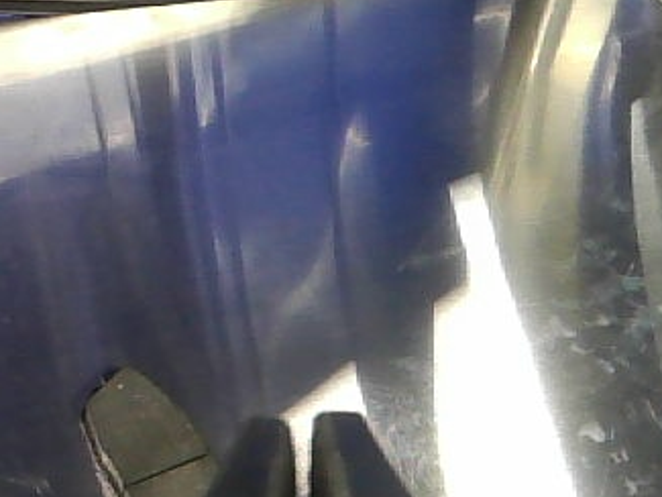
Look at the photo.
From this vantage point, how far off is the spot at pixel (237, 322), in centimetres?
About 41.8 cm.
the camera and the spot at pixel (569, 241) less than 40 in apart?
Yes.
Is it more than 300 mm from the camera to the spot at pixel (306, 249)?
Yes.
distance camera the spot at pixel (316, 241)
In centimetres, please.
About 46.5 cm.
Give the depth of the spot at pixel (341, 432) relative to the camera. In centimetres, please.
About 11.2 cm.
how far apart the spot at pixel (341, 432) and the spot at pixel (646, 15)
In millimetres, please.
About 643 mm.
